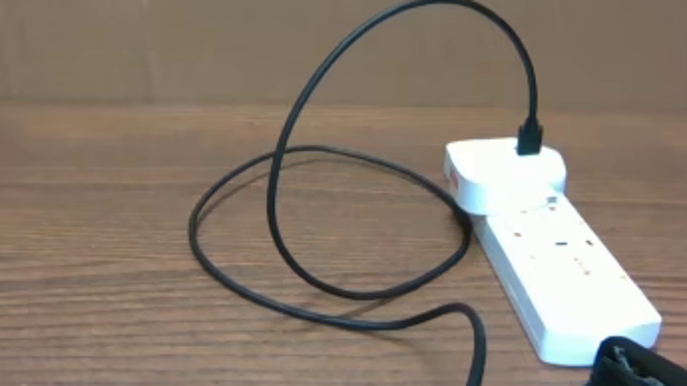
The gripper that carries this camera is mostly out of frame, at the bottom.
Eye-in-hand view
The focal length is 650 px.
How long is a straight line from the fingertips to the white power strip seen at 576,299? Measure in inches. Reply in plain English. Distance from the fingertips to the white power strip seen at 576,299: 11.8 inches.
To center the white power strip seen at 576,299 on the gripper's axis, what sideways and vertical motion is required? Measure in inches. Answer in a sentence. It's 6.2 inches to the right and 6.0 inches down in the gripper's frame.
